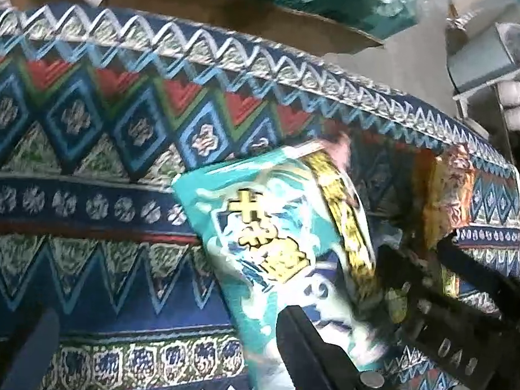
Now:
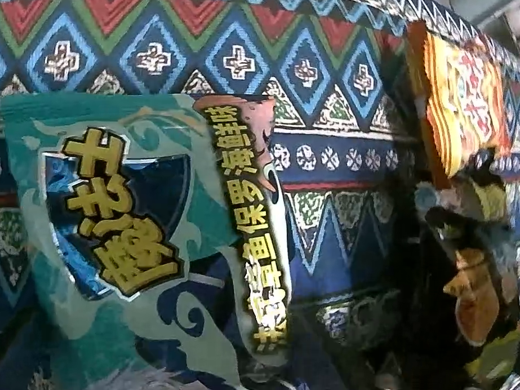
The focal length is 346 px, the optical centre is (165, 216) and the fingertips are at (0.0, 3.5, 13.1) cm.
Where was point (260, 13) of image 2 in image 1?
[328, 124]
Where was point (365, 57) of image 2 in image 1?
[383, 159]
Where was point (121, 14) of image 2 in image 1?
[247, 112]
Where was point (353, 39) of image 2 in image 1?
[379, 146]
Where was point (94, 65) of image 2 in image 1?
[226, 148]
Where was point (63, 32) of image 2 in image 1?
[208, 117]
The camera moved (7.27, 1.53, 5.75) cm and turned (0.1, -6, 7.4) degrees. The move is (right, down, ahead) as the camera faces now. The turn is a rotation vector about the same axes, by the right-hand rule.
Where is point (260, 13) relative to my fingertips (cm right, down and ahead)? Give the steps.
Match in image 1: (328, 124)
Lens distortion: too large to triangulate
Estimated depth ≈ 12.4 cm
Right of the camera ≈ 4.0 cm
Down from the camera ≈ -8.6 cm
Offset = (right, down, depth) − fingertips = (4.0, -8.6, 12.4) − (0.0, 3.5, 13.1) = (4.0, -12.1, -0.7) cm
If I closed now, would that point be between the fingertips? no
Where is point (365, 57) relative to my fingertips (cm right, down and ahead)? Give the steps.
Match in image 1: (383, 159)
Lens distortion: too large to triangulate
Estimated depth ≈ 13.4 cm
Right of the camera ≈ 9.7 cm
Down from the camera ≈ -7.7 cm
Offset = (right, down, depth) − fingertips = (9.7, -7.7, 13.4) − (0.0, 3.5, 13.1) = (9.7, -11.2, 0.3) cm
If I closed now, would that point be between the fingertips? no
